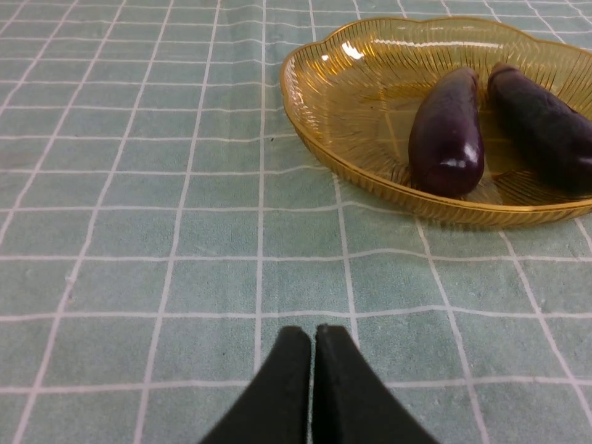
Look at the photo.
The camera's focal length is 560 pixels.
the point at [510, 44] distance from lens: 44 cm
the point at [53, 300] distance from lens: 27 cm
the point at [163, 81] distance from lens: 45 cm
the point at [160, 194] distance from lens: 34 cm
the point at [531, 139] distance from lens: 34 cm
